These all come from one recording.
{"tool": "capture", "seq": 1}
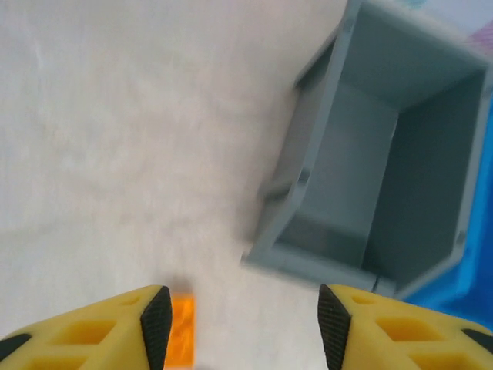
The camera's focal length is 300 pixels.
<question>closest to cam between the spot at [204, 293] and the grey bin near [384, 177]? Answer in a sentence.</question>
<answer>Of the spot at [204, 293] and the grey bin near [384, 177], the one in front from the camera's view is the spot at [204, 293].</answer>
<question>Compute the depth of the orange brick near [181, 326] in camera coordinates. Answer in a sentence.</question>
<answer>Measured from the camera, the orange brick near [181, 326] is 280mm away.</answer>
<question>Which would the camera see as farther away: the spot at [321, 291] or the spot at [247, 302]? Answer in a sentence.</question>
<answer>Between the spot at [321, 291] and the spot at [247, 302], the object deeper in the scene is the spot at [247, 302].</answer>
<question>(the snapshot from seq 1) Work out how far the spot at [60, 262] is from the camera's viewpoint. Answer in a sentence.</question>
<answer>The camera depth at the spot at [60, 262] is 285mm.</answer>
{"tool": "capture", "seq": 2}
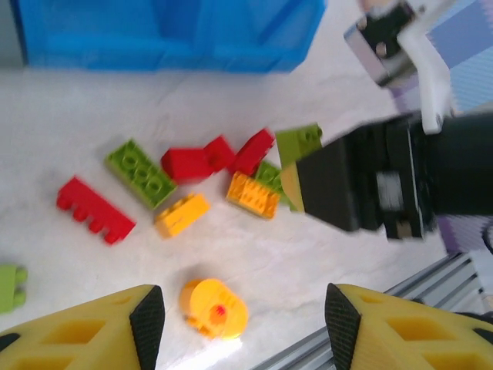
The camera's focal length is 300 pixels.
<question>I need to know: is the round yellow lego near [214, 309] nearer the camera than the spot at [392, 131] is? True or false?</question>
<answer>false</answer>
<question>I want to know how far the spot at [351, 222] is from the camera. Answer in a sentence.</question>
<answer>The depth of the spot at [351, 222] is 175mm.</answer>
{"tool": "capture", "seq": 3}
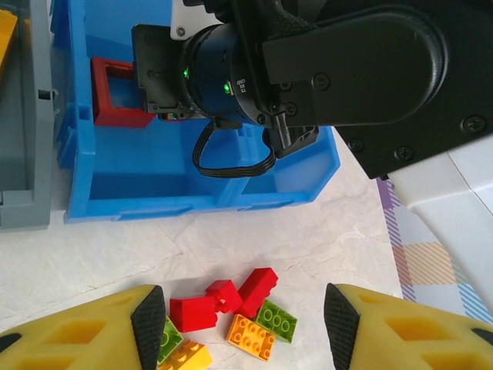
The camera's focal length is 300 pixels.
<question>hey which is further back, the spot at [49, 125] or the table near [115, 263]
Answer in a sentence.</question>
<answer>From the camera's viewpoint, the farther of the spot at [49, 125] and the table near [115, 263] is the table near [115, 263].</answer>
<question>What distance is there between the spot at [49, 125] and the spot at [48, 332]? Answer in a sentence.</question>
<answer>From the spot at [49, 125] to the spot at [48, 332] it is 179mm.</answer>
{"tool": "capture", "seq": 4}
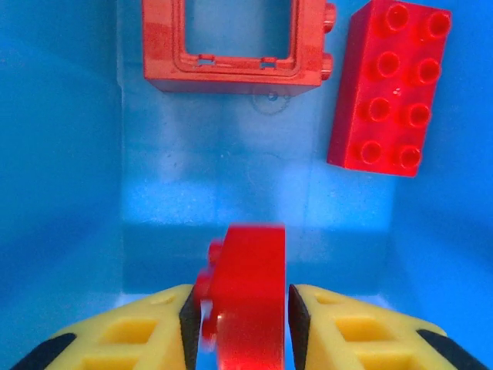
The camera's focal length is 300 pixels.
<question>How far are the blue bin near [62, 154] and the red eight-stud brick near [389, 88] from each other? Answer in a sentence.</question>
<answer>The straight-line distance between the blue bin near [62, 154] and the red eight-stud brick near [389, 88] is 114mm.</answer>
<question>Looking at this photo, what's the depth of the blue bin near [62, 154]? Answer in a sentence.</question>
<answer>Along the camera's viewing axis, the blue bin near [62, 154] is 83mm out.</answer>
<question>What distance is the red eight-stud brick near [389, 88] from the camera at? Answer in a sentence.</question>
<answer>The depth of the red eight-stud brick near [389, 88] is 115mm.</answer>
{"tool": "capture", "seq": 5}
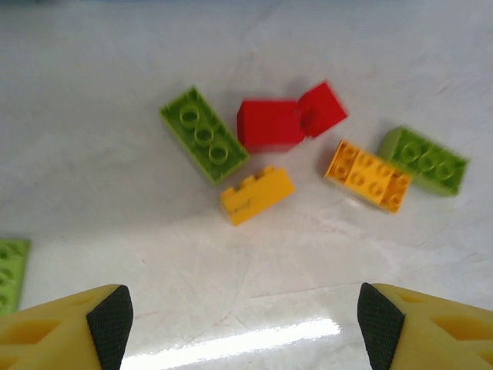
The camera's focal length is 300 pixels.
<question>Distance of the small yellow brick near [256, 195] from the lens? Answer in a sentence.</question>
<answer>The small yellow brick near [256, 195] is at a depth of 198mm.</answer>
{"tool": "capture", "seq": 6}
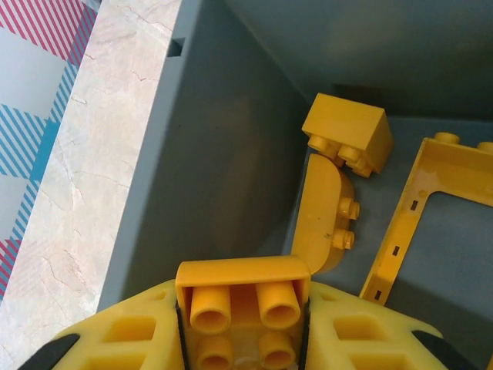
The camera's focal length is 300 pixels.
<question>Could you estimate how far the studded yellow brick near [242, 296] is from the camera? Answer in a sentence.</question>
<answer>From the look of it, the studded yellow brick near [242, 296] is 75mm from the camera.</answer>
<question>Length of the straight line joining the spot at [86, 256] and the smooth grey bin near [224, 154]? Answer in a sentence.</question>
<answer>Going straight from the spot at [86, 256] to the smooth grey bin near [224, 154] covers 240mm.</answer>
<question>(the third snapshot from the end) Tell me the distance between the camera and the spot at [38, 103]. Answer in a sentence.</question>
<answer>Looking through the camera, the spot at [38, 103] is about 72mm away.</answer>
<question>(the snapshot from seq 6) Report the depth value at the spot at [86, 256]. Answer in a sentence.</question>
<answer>From where the picture was taken, the spot at [86, 256] is about 295mm away.</answer>
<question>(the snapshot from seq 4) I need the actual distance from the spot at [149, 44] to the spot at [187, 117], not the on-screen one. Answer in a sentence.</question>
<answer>From the spot at [149, 44] to the spot at [187, 117] it is 39mm.</answer>
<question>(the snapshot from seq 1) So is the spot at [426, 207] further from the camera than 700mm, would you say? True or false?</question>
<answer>false</answer>
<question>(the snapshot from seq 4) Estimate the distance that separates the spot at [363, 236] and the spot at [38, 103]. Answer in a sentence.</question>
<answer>The 3D distance between the spot at [363, 236] and the spot at [38, 103] comes to 138mm.</answer>
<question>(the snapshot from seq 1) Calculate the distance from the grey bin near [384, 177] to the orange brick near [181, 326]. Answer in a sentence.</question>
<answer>A straight line from the grey bin near [384, 177] to the orange brick near [181, 326] would be 280mm long.</answer>
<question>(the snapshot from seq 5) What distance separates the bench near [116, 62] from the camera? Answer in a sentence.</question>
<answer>The z-distance from the camera to the bench near [116, 62] is 225mm.</answer>
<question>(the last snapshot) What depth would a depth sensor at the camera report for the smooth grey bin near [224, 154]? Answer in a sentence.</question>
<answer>The range from the camera to the smooth grey bin near [224, 154] is 122mm.</answer>
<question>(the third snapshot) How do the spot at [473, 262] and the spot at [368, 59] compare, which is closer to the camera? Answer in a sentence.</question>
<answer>Comparing how far the spot at [473, 262] and the spot at [368, 59] are from the camera, the nearer is the spot at [368, 59].</answer>
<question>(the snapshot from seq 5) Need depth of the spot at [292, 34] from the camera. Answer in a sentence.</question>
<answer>Looking through the camera, the spot at [292, 34] is about 249mm away.</answer>
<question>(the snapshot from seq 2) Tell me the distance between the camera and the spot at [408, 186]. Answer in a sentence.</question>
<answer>The distance from the camera to the spot at [408, 186] is 143mm.</answer>
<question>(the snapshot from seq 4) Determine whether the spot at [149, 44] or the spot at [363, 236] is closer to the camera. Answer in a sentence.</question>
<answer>Of the spot at [149, 44] and the spot at [363, 236], the shallower in depth is the spot at [149, 44].</answer>
